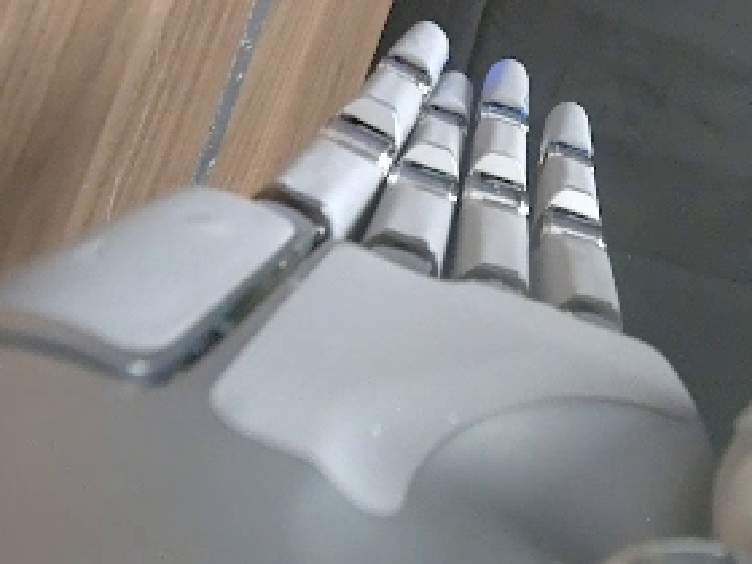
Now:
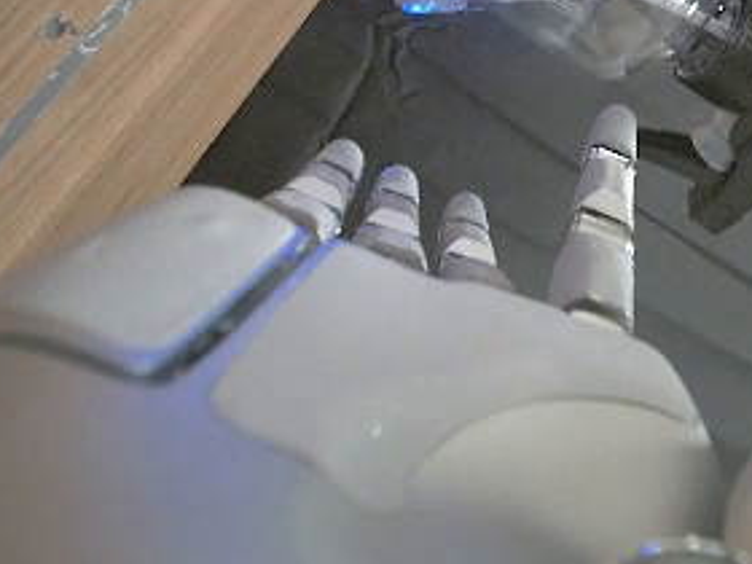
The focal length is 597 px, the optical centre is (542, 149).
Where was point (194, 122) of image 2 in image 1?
out of view
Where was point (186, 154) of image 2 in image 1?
out of view
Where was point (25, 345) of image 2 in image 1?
on the gripper
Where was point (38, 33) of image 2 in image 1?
out of view
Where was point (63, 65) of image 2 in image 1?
out of view
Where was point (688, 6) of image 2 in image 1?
out of view
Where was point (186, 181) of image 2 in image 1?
out of view
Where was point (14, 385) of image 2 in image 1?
on the gripper
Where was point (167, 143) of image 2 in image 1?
out of view
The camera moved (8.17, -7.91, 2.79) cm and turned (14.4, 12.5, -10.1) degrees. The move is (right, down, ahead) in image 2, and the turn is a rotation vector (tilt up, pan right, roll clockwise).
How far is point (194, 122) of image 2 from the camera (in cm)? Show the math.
In image 1: out of view, so can't triangulate
Depth: about 47.5 cm
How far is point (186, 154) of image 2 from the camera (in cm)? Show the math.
In image 1: out of view, so can't triangulate
Depth: about 49.7 cm
